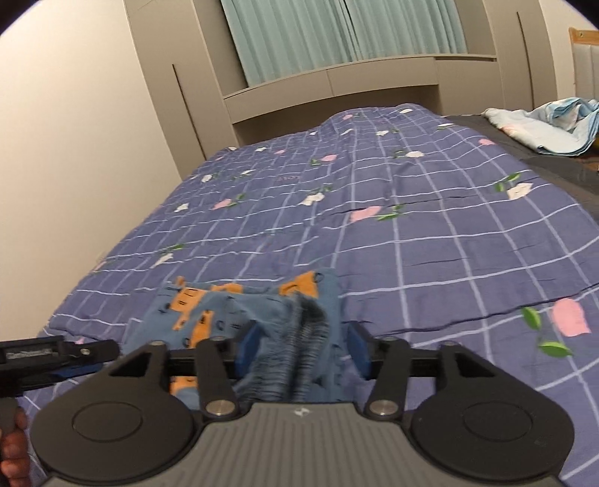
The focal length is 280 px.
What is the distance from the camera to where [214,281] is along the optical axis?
35.0cm

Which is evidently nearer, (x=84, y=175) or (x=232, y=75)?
(x=84, y=175)

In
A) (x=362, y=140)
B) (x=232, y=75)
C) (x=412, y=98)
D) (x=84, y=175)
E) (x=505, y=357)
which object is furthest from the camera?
(x=232, y=75)

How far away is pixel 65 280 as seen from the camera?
1004 millimetres

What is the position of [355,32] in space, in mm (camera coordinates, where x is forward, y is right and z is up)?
(1509, 382, 1674)

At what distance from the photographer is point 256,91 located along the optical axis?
1530mm

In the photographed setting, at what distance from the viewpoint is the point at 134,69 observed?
1.36m

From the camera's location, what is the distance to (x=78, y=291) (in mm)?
446

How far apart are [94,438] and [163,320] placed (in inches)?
10.03

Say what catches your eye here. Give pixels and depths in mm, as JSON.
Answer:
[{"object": "gathered elastic waistband", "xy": [305, 330], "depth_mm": 189}]

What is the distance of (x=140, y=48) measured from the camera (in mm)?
1326

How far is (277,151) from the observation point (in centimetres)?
95.7

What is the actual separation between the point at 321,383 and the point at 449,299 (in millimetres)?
131

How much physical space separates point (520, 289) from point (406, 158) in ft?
1.33

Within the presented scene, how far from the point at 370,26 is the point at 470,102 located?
3.019ft

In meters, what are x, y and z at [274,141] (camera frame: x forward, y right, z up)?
(1.148, -0.124, 0.527)

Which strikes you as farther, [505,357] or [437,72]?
[437,72]

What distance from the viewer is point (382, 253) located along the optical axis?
0.923 ft
